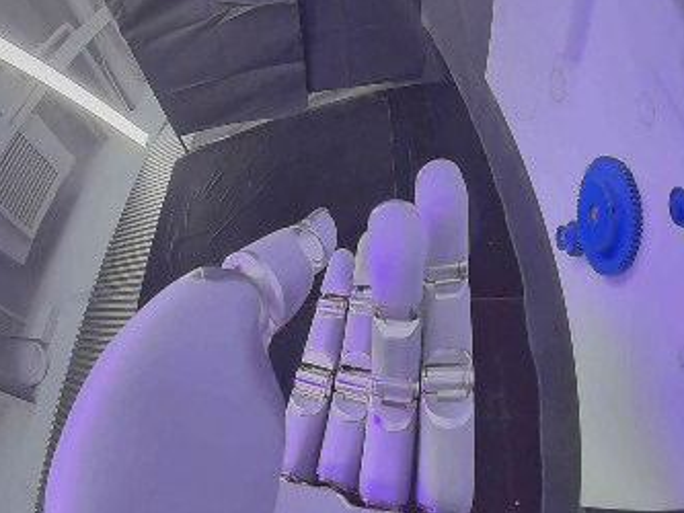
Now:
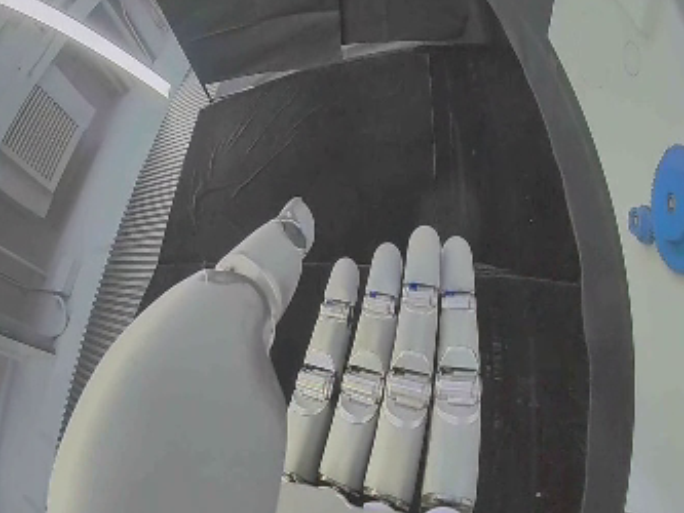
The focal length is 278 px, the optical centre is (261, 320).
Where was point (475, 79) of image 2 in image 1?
[433, 115]
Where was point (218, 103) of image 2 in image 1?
[193, 154]
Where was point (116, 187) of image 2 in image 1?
[94, 236]
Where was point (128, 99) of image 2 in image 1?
[107, 148]
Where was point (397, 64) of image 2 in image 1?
[360, 108]
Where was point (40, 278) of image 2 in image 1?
[19, 325]
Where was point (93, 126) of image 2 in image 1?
[72, 174]
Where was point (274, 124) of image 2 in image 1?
[245, 172]
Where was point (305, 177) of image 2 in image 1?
[276, 221]
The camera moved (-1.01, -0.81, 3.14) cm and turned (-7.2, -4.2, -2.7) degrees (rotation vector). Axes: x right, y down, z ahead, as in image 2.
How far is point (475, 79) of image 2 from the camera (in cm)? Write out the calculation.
Same point in image 1: (433, 115)
Lens distortion: too large to triangulate
Depth by eye ≈ 65.5 cm
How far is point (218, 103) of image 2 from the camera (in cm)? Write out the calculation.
Same point in image 1: (193, 154)
Lens distortion: too large to triangulate
Depth by eye ≈ 121.4 cm
